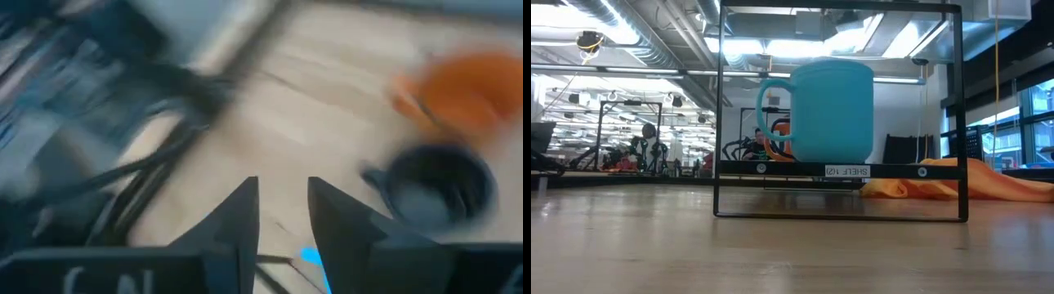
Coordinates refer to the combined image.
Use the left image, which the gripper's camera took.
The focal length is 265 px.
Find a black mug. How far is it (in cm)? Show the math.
Pixel: (437, 192)
Opposite edges: (414, 147), (450, 230)
Apparent span = sqrt((450 - 414)^2 + (230 - 147)^2) = 90 px
Actual span ≈ 9.4 cm
Depth = focal length * actual span / apparent span = 265 * 9.4 / 90 = 27.7 cm
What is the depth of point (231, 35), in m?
0.72
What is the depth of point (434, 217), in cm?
27.7
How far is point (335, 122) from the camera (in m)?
0.50
